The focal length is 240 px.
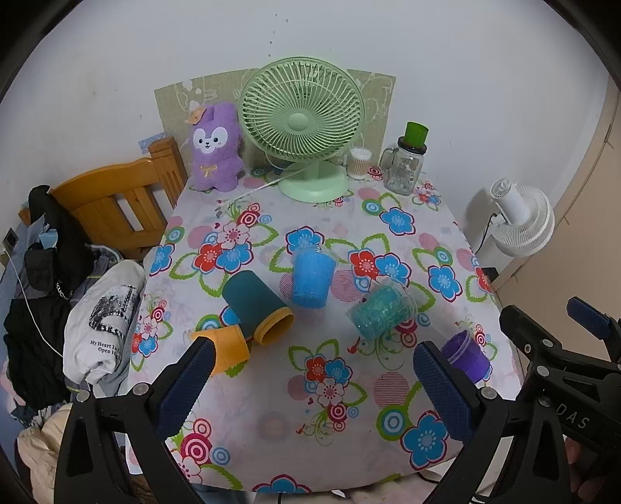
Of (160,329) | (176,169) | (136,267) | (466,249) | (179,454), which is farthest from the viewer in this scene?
(136,267)

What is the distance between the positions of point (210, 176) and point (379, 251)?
42.7 centimetres

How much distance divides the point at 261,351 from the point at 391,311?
200 mm

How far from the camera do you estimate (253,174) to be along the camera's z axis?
1.949 ft

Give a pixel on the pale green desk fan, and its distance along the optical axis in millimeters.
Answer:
[303,124], 335 millimeters

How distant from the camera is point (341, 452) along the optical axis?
0.838 ft

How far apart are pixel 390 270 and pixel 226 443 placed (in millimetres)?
402

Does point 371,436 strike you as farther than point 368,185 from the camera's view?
No

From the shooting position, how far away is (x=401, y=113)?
504mm

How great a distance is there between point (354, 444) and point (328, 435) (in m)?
0.039

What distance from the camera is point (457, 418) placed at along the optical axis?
63 millimetres

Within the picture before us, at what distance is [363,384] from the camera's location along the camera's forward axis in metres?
0.315

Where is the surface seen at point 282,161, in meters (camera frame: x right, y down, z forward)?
(-0.079, -0.286, 0.577)

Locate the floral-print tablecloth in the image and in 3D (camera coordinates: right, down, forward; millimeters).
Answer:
(272, 419), at (-56, 208, 282)

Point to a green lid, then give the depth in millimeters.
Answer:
[416, 134], 437 millimeters

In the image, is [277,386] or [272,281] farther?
[272,281]

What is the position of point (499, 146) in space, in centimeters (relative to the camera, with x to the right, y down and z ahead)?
(64.7, -42.8, 54.8)

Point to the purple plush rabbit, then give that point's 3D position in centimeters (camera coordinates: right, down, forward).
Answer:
(214, 149), at (-22.5, -27.7, 46.6)

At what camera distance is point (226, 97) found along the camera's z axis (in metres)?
0.436

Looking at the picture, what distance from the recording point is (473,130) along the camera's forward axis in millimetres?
520

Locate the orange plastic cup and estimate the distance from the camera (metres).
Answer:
(223, 347), 0.285 metres

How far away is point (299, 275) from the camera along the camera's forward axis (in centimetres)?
35.7
